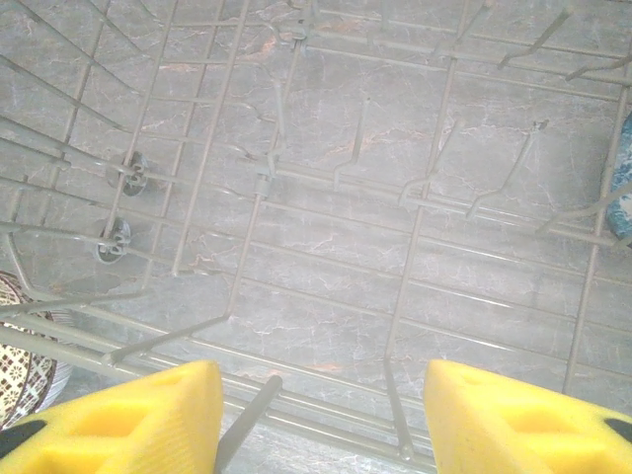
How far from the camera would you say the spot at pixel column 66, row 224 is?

~31.8 cm

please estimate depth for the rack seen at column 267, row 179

~30.1 cm

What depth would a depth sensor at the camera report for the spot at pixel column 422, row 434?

~25.9 cm

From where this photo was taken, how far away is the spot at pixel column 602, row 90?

~28.1 cm

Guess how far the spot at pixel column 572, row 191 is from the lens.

~27.6 cm

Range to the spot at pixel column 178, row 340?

~29.5 cm

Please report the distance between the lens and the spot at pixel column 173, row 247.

~30.6 cm

